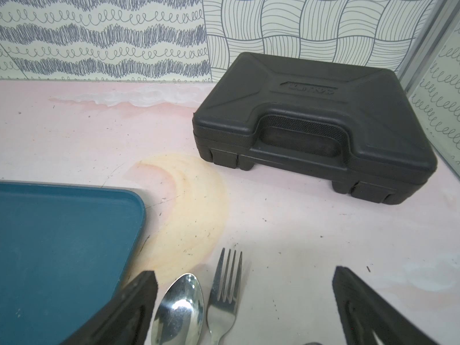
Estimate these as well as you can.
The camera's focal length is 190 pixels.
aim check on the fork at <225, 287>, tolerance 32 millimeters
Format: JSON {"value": false}
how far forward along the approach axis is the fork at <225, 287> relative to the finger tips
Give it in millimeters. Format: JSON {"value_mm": 37}
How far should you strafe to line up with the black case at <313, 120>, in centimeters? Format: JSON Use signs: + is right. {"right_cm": 7.5}
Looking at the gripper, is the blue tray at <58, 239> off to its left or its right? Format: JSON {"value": "left"}
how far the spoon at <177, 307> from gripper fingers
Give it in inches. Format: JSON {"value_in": 2.8}
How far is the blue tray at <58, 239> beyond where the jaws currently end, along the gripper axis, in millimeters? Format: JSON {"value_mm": 71}
